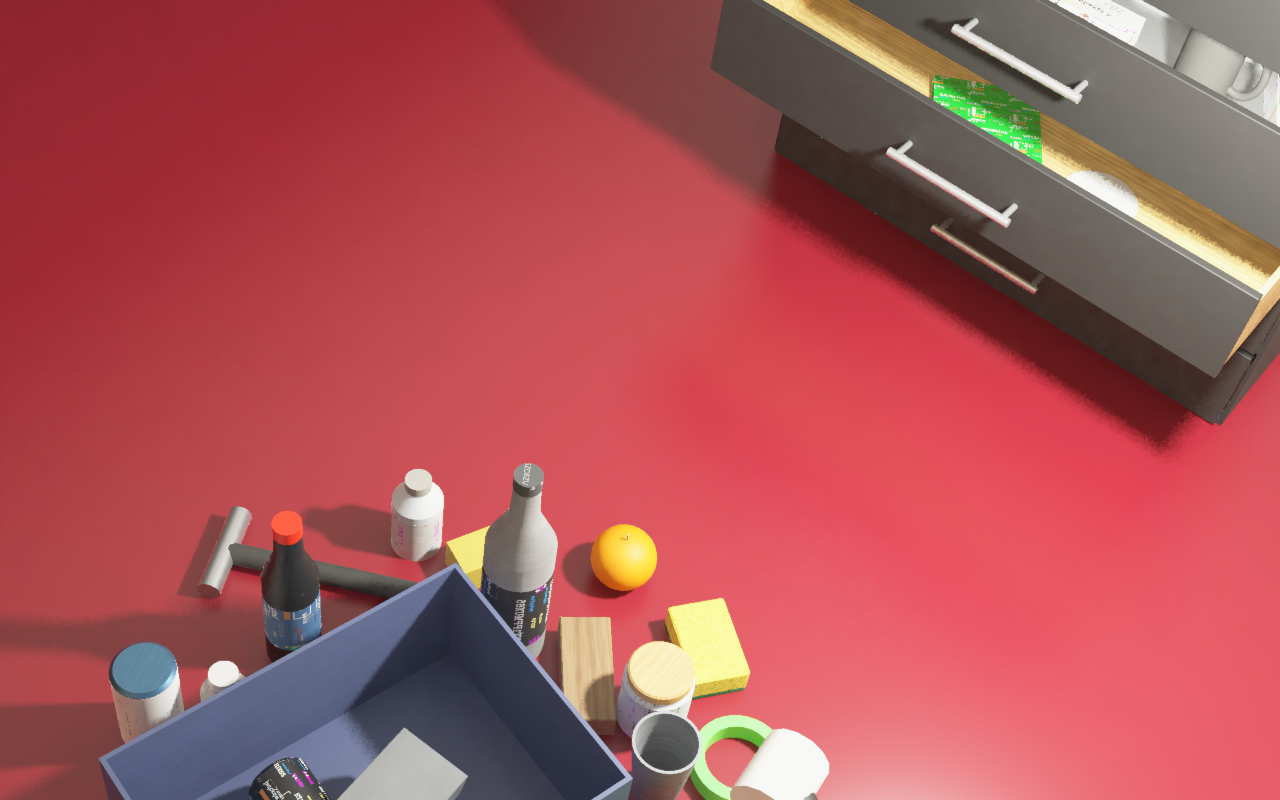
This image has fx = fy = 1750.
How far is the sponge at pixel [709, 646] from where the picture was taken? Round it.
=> 1.9 meters.
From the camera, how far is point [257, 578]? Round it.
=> 2.0 meters.
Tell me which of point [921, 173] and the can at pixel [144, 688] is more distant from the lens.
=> Point [921, 173].
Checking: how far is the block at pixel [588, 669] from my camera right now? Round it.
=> 1.9 meters.
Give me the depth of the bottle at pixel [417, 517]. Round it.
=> 1.9 meters.
